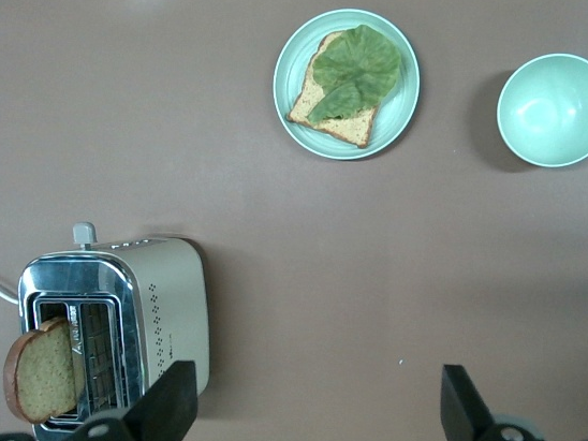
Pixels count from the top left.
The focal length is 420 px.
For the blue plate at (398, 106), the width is 19.8 centimetres.
